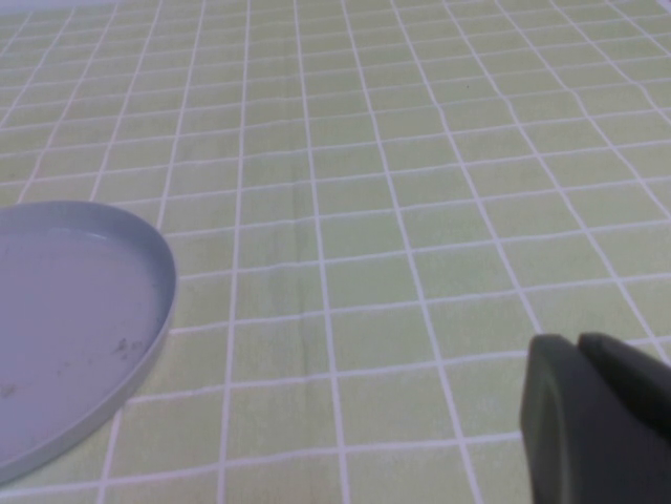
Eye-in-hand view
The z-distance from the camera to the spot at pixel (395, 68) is 0.522 meters.
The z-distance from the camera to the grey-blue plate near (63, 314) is 0.334 meters.
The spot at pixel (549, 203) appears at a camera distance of 0.378 meters.
